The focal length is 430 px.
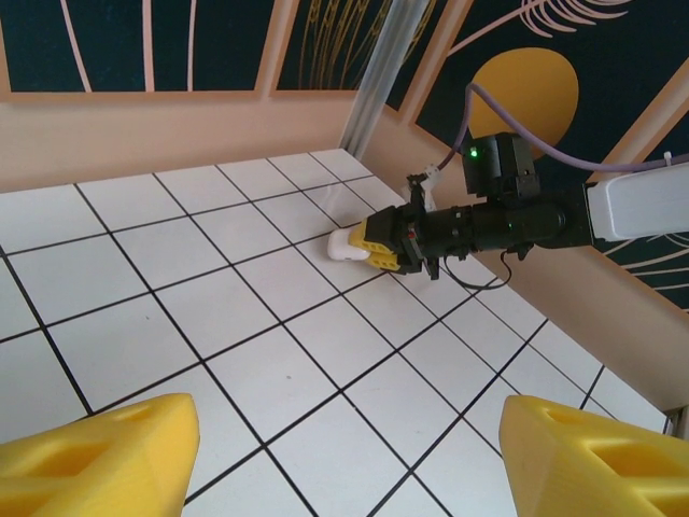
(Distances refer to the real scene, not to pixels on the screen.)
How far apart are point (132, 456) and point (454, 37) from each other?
0.794m

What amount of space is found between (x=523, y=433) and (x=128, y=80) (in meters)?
0.565

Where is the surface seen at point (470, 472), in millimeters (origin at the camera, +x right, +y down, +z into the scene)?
(128, 210, 420)

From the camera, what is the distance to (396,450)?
410mm

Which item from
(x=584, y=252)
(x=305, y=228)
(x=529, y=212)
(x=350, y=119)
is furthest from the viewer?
(x=350, y=119)

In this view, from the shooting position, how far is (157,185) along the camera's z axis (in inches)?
22.66

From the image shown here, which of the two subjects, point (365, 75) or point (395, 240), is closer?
point (395, 240)

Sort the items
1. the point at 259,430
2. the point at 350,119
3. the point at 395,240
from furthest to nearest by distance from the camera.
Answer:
the point at 350,119, the point at 395,240, the point at 259,430

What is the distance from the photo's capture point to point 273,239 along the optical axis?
58.0 cm

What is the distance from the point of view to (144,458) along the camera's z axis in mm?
70

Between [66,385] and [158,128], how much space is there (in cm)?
35.9

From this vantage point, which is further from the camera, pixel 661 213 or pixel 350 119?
pixel 350 119

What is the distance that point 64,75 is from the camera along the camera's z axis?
0.450 metres

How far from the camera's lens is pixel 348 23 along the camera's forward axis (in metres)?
0.685

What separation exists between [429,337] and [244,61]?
0.455 m

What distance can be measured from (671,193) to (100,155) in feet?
2.003

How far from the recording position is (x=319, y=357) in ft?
1.512

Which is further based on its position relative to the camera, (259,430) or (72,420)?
(259,430)

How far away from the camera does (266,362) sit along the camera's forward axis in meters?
0.432

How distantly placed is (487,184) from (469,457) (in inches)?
11.21

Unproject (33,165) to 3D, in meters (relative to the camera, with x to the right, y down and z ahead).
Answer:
(-0.356, -0.110, 0.487)

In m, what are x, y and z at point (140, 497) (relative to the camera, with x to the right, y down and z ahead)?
(-0.033, 0.039, 0.069)

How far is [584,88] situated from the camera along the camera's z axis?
0.613 metres
